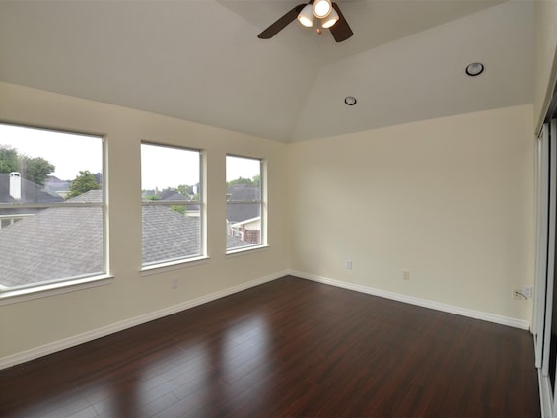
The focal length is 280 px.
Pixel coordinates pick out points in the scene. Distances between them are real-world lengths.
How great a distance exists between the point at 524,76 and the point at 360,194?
2157mm

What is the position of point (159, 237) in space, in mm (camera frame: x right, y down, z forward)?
(-1478, 347, 3369)

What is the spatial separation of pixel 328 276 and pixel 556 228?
10.2 feet

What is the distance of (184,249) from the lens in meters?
3.68

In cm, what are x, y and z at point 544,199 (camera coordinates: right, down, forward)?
(204, -7, 226)

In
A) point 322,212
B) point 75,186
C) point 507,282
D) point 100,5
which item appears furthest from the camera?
point 322,212

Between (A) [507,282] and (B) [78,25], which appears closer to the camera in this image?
(B) [78,25]

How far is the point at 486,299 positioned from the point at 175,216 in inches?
152

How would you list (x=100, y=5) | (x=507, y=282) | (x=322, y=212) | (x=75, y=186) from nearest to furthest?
(x=100, y=5)
(x=75, y=186)
(x=507, y=282)
(x=322, y=212)

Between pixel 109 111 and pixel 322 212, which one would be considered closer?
pixel 109 111

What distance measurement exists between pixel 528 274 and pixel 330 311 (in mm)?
2153

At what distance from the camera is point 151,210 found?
3299 mm

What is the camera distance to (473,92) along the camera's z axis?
10.5ft

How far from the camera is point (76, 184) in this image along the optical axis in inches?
107

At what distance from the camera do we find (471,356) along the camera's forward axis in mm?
2602

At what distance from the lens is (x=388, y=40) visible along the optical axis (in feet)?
10.0

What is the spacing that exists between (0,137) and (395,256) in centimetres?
455

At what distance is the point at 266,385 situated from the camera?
2117 millimetres

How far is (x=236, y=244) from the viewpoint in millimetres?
4381

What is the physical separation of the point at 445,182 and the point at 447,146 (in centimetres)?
45

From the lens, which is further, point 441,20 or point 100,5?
point 441,20

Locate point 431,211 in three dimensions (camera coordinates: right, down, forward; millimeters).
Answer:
(1961, 33, 3707)

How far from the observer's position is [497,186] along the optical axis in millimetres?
3287
